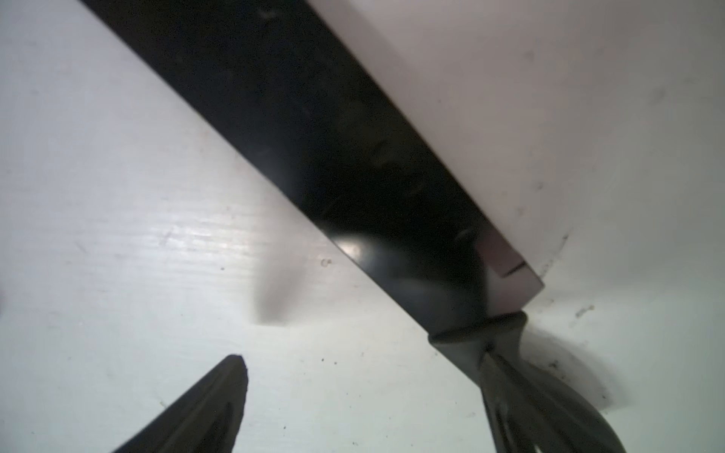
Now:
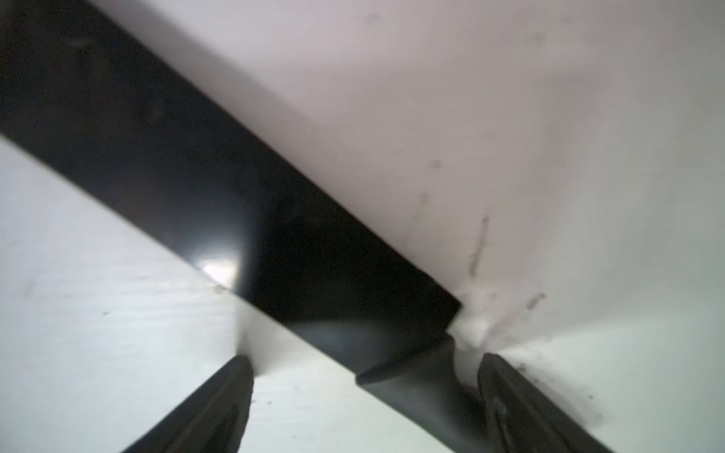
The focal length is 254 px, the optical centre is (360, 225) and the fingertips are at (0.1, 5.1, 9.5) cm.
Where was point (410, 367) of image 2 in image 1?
[482, 334]
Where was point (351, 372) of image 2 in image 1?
[425, 331]
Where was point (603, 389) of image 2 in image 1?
[629, 375]
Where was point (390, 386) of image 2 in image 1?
[460, 348]
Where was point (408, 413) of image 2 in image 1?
[471, 375]
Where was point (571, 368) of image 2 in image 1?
[608, 350]
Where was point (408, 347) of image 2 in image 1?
[485, 317]
